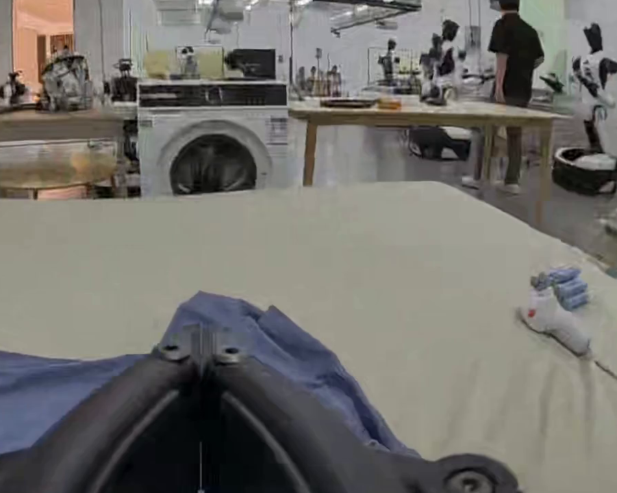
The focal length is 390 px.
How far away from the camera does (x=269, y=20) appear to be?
23.389ft

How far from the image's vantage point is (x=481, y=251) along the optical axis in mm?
748

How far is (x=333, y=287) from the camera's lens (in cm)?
61.5

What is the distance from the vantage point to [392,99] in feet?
5.557

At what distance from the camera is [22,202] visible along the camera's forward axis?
80.6 centimetres

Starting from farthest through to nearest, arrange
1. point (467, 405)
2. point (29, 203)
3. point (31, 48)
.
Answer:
point (31, 48) > point (29, 203) > point (467, 405)

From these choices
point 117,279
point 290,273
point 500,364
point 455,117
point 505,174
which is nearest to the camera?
point 500,364

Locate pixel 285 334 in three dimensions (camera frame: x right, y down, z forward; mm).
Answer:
(-23, 101, 443)

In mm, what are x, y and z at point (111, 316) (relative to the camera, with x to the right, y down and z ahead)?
(-256, 105, 477)

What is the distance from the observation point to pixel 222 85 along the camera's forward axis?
1.334 meters

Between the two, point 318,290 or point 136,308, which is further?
point 318,290

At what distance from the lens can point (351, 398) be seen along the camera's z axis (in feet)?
1.268

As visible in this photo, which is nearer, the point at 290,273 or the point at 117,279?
the point at 117,279

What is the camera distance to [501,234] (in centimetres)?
83.3

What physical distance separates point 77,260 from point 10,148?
1.616 meters

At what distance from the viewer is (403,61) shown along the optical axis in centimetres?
638.7

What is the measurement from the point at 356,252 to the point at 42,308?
53.4cm

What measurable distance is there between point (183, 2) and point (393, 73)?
15.537 ft

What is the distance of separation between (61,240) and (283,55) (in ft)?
25.583

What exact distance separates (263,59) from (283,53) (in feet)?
1.937

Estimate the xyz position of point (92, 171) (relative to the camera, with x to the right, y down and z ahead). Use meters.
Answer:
(-0.997, -0.323, 1.585)

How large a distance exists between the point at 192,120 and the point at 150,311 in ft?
3.390

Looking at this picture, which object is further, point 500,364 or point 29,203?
point 29,203
